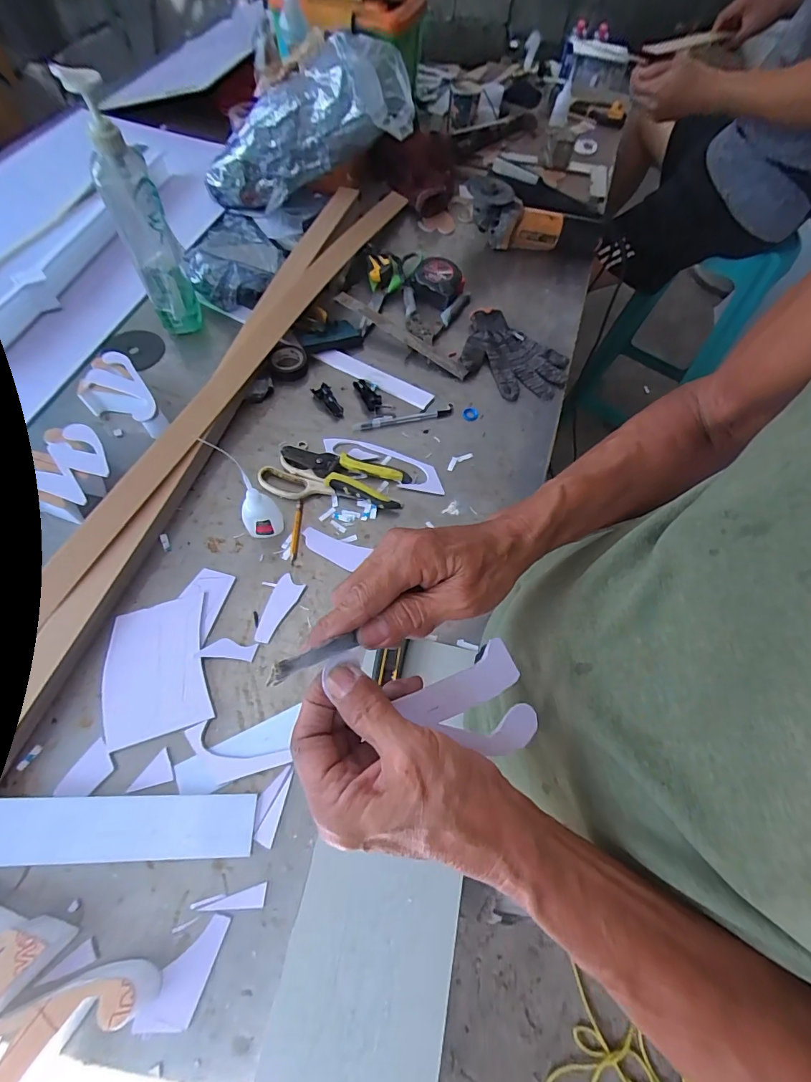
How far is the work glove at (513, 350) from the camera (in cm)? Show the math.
Edges: (470, 319), (564, 387)
Physical span across the view ≈ 19.1 cm
Span in the image = sqrt((564 - 470)^2 + (387 - 319)^2) = 116 px
Focal length ≈ 440 px
Depth = focal length * physical span / span in the image = 440 * 19.1 / 116 = 72.4 cm
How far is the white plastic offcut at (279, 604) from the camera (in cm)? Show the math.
Edges: (296, 583), (255, 641)
Physical span across the view ≈ 8.2 cm
Span in the image = sqrt((296 - 255)^2 + (641 - 583)^2) = 71 px
Depth = focal length * physical span / span in the image = 440 * 8.2 / 71 = 50.8 cm
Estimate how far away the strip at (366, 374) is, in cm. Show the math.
Edges: (321, 353), (430, 403)
Physical span across the view ≈ 18.7 cm
Span in the image = sqrt((430 - 321)^2 + (403 - 353)^2) = 120 px
Depth = focal length * physical span / span in the image = 440 * 18.7 / 120 = 68.6 cm
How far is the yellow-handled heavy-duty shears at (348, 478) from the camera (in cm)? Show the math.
Edges: (280, 449), (404, 483)
Physical span across the view ≈ 17.3 cm
Span in the image = sqrt((404 - 280)^2 + (483 - 449)^2) = 129 px
Depth = focal length * physical span / span in the image = 440 * 17.3 / 129 = 59.0 cm
